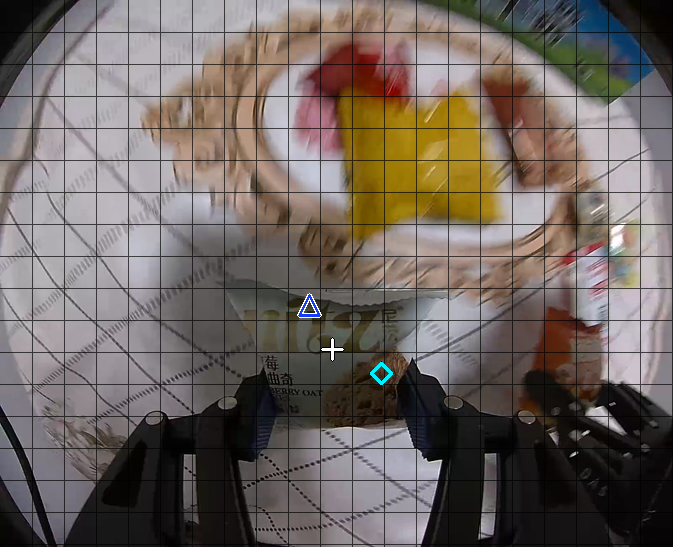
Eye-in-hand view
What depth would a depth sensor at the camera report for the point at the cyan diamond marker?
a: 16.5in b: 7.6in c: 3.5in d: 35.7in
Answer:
c
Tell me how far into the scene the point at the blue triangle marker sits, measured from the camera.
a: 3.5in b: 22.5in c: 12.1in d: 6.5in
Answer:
a
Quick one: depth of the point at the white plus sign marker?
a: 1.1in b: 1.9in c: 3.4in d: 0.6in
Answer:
c
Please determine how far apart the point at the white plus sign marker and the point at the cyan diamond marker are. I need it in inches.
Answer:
0.8in.
